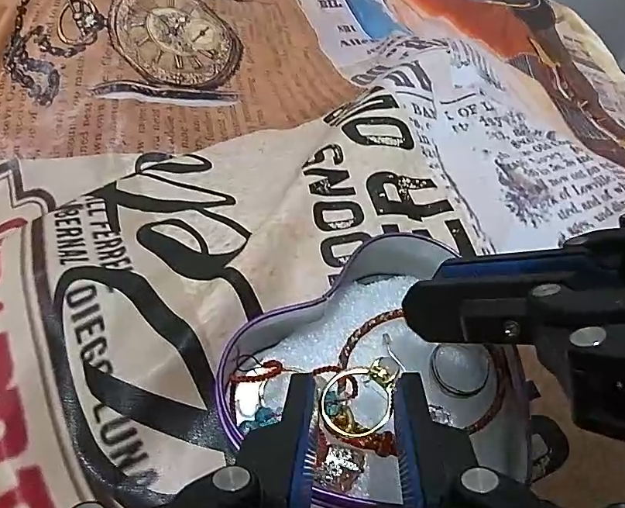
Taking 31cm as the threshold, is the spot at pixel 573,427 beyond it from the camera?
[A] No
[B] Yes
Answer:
[A] No
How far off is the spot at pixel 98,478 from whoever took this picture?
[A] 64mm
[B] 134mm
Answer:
[B] 134mm
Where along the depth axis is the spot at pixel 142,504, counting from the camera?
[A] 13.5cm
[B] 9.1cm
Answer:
[A] 13.5cm
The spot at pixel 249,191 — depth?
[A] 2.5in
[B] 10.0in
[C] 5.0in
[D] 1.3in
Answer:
[B] 10.0in
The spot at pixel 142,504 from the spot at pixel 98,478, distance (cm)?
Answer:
1.7cm.
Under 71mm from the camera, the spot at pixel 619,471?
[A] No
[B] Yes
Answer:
[A] No
